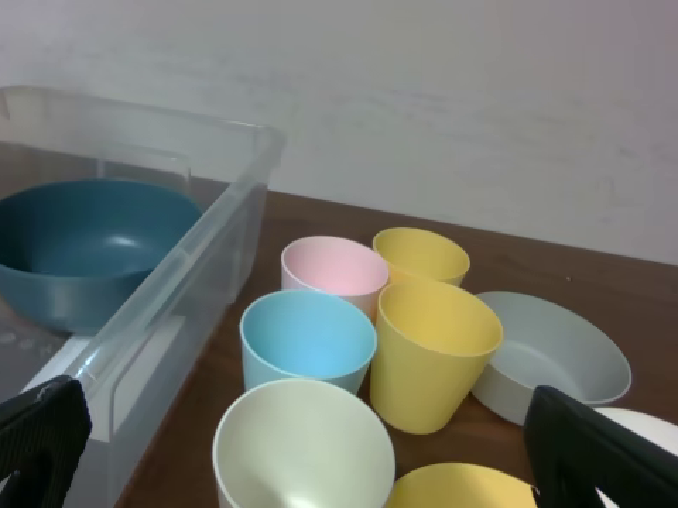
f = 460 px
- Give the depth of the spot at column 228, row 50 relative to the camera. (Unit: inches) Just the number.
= 21.1
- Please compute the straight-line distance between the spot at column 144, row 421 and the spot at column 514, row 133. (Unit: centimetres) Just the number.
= 50.0
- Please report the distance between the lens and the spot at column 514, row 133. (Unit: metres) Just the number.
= 0.556
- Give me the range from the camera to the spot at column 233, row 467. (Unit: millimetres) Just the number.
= 207
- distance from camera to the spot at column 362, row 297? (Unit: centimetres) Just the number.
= 29.1
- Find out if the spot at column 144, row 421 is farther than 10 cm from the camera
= yes
